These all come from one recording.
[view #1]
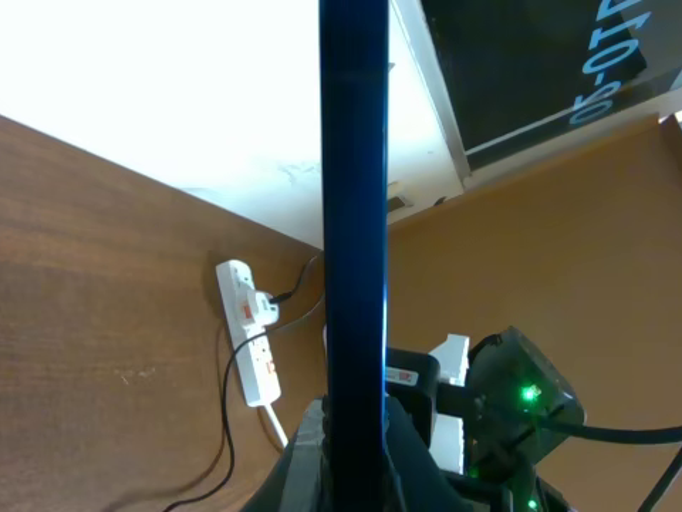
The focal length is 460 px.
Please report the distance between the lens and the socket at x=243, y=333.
24.9 inches
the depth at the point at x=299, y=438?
2.9 inches
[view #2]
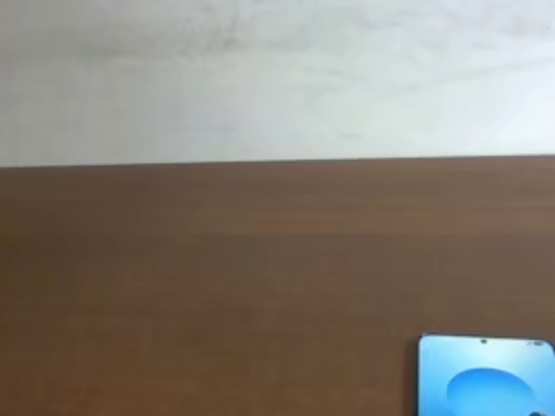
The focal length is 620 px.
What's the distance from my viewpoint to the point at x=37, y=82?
24.4 inches
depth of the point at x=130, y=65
23.5 inches
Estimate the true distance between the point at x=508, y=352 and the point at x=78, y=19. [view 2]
18.6 inches
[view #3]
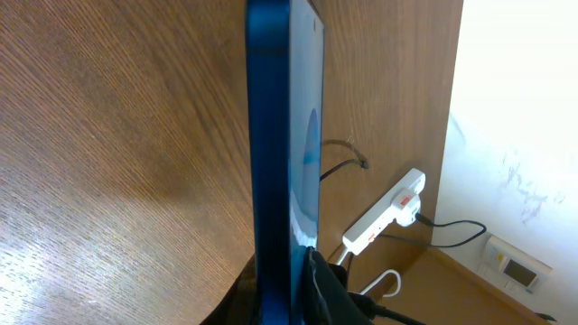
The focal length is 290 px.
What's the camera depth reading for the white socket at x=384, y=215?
20.9 inches
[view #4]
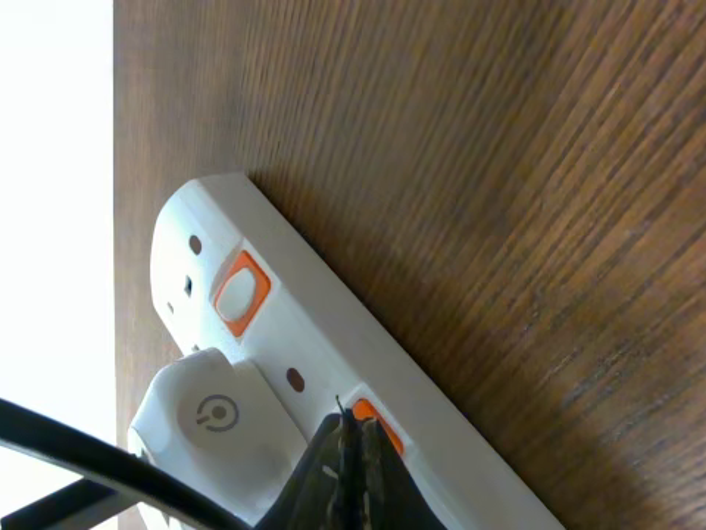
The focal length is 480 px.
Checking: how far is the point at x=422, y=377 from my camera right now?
4.6 inches
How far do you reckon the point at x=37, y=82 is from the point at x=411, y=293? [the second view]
17.0 inches
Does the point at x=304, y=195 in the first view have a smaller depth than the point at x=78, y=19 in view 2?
No
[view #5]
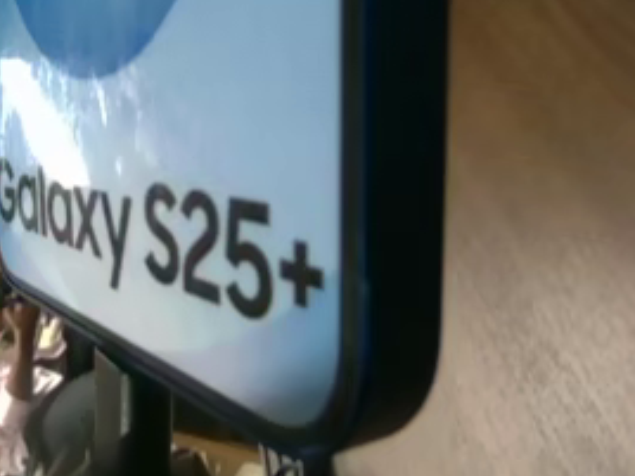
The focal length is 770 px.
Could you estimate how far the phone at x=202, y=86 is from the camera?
2.2 inches
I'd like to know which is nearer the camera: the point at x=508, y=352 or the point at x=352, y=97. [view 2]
The point at x=508, y=352
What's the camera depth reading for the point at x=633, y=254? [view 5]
14.7 inches
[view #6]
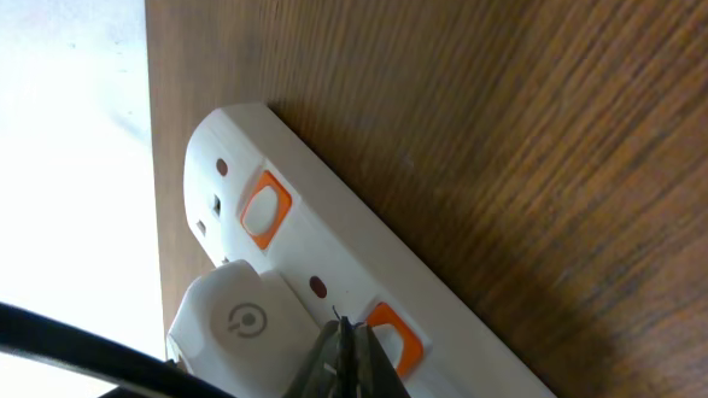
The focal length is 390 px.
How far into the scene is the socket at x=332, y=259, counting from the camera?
4.1 inches
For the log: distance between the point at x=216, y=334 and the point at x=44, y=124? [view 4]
6.0 inches
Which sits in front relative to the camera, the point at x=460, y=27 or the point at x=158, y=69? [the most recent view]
The point at x=460, y=27
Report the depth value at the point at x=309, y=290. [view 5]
2.0 inches
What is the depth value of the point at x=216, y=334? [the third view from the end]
5.8 inches
